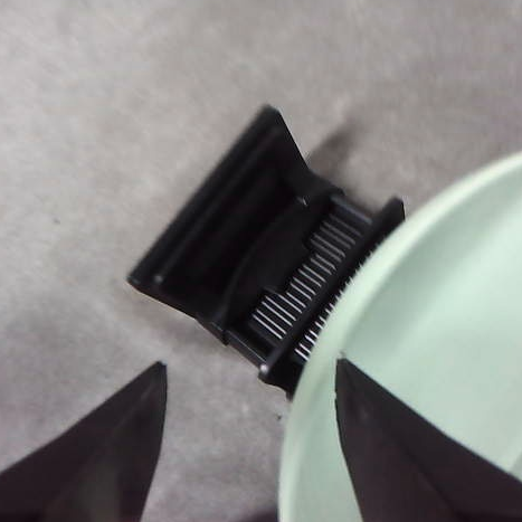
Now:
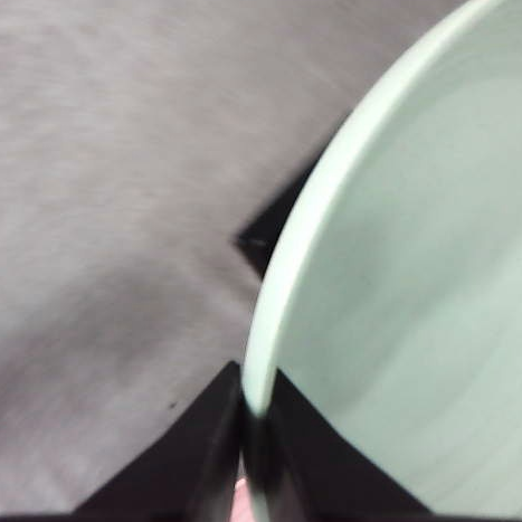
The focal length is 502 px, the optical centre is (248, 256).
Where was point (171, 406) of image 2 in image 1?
hidden
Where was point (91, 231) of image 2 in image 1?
out of view
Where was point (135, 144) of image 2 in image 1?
[40, 163]
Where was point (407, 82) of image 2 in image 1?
moved
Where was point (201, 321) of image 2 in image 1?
[123, 369]
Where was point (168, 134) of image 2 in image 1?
[75, 148]
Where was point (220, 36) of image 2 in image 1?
[127, 26]
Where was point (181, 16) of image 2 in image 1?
[83, 8]
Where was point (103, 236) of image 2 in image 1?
[9, 275]
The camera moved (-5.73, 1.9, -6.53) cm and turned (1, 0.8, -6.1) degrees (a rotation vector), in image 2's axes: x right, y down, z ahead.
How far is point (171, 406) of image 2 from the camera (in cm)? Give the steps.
Same point in image 1: hidden, so can't triangulate
Estimated depth ≈ 37.4 cm
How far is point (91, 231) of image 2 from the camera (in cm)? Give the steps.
Same point in image 1: out of view, so can't triangulate
Estimated depth ≈ 44.1 cm
